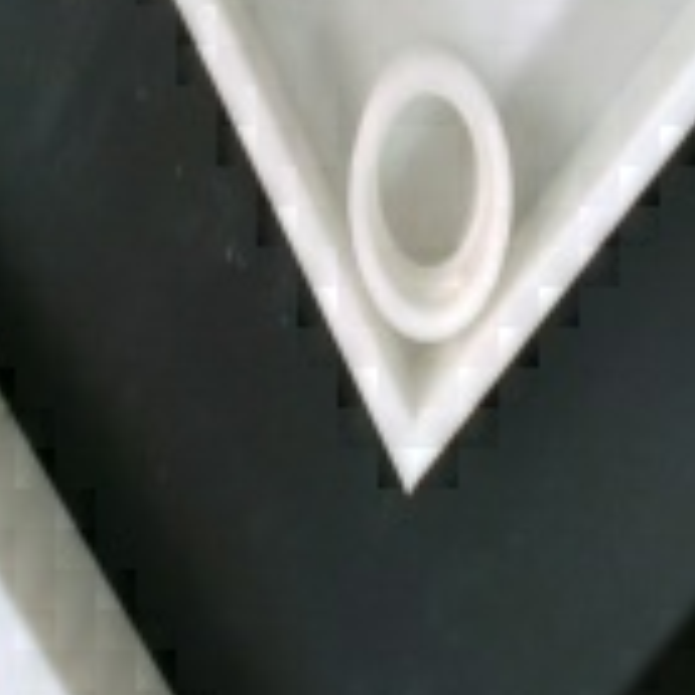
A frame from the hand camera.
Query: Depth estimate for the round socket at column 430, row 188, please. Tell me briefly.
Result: Roughly 18.1 cm.
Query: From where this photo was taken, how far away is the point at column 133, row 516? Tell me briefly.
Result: 20.0 cm or so.
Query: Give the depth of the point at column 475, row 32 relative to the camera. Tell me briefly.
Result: Depth: 17.6 cm.
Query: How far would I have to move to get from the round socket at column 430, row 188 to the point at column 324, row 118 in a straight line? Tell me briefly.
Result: roughly 2.5 cm
